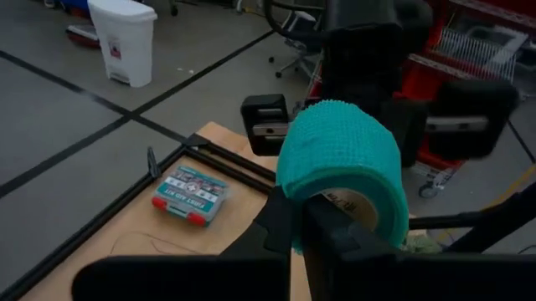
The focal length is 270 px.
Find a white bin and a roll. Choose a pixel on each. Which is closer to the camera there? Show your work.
White bin: at (123, 17), depth ~ 185.6 cm
Roll: at (339, 155), depth ~ 9.3 cm
Depths: 9.3 < 185.6
Closer to the camera: roll
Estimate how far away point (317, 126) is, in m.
0.108
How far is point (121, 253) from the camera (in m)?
0.535
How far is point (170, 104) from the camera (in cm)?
219.4
